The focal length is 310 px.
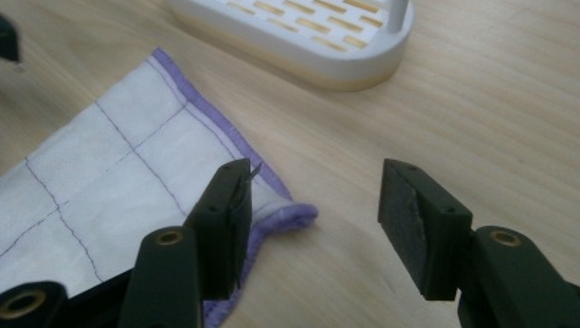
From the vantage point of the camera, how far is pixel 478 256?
2.52 inches

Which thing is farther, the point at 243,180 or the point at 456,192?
the point at 456,192

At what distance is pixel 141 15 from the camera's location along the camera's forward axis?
0.217 m

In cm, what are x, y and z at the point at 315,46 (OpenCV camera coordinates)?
(1.3, -5.9, 15.6)

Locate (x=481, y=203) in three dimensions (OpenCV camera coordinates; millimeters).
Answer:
(85, 18, 140)

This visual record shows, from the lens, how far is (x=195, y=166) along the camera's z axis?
16.2 cm

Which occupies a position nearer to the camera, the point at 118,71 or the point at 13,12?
the point at 118,71

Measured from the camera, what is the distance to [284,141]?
163 millimetres

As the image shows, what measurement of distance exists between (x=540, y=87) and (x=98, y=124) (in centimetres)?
24.2

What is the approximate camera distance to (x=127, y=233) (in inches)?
5.95

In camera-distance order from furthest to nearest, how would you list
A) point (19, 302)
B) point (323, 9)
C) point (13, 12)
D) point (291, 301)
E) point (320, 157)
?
1. point (13, 12)
2. point (323, 9)
3. point (320, 157)
4. point (291, 301)
5. point (19, 302)

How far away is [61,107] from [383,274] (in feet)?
0.675

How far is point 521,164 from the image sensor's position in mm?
145

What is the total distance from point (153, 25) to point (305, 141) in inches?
5.52

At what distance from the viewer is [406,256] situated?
0.084 metres

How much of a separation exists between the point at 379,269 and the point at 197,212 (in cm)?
9.2

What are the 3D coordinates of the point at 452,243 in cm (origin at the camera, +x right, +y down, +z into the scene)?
(3.6, 1.8, 7.0)

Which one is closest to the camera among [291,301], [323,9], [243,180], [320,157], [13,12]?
[243,180]

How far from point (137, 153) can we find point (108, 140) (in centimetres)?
2.1

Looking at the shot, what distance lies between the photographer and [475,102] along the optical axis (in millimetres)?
161

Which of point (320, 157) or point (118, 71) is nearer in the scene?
point (320, 157)

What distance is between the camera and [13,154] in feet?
0.585

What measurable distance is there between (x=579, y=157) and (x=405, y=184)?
11.8 cm
